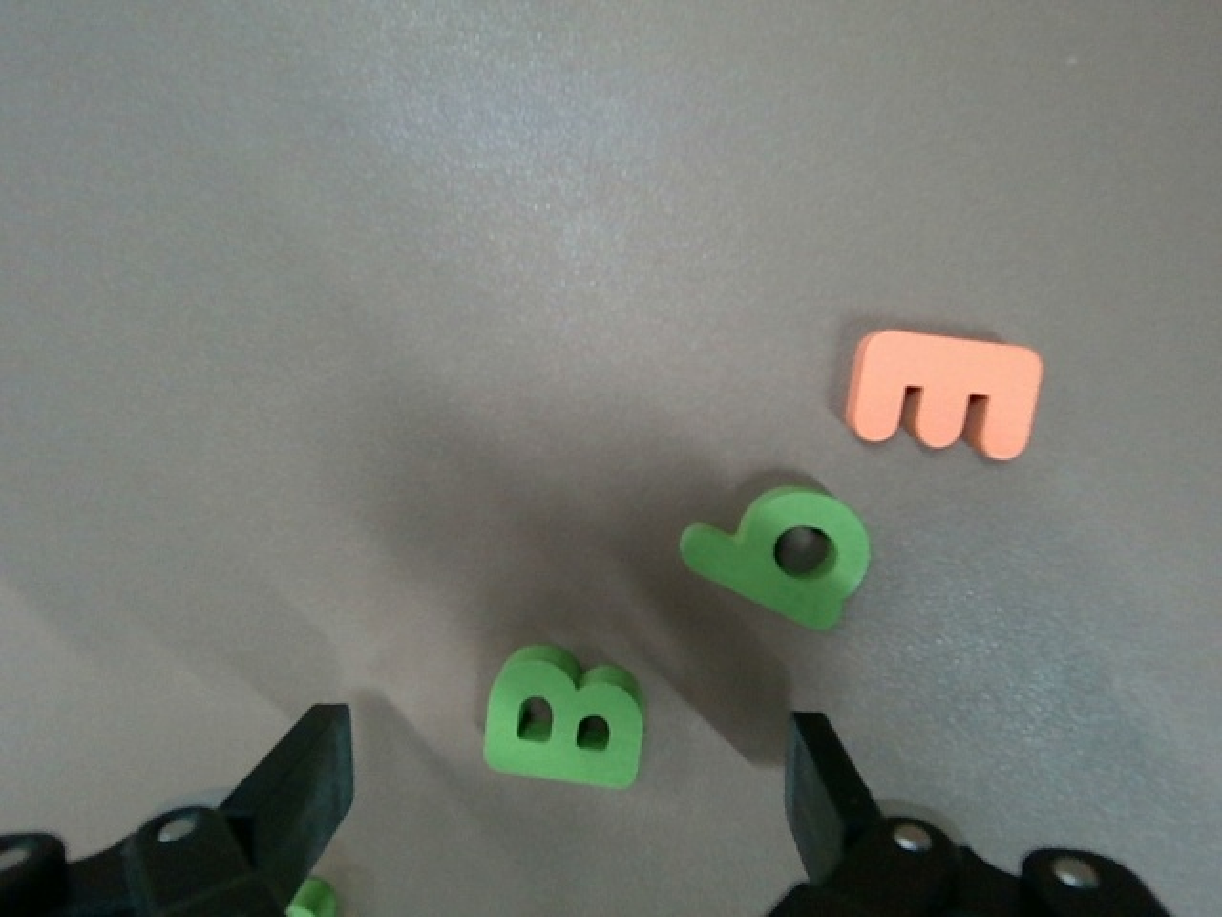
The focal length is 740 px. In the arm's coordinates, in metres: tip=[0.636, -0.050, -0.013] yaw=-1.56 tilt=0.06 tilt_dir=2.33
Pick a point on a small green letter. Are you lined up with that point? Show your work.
Small green letter: pixel (562, 725)
Going straight down, the gripper lands at: (570, 746)
Offset right in the picture ≈ 0.000 m
Offset up in the picture ≈ 0.013 m
Picture right, in the arm's axes = (cos(yaw), sin(yaw)) = (cos(-1.56), sin(-1.56)) = (0.011, -1.000)
Picture up, in the arm's axes = (-sin(yaw), cos(yaw)) = (1.000, 0.011)
Move = offset right · picture right + offset up · picture up = 0.000 · (0.011, -1.000) + 0.013 · (1.000, 0.011) = (0.013, 0.000) m
Target = tip + move = (0.636, -0.050) + (0.013, 0.000) = (0.649, -0.050) m
Distance to move = √(0.013² + 0.000²) = 0.013 m
Lined up (within 0.02 m)? 0.013 < 0.02, so yes
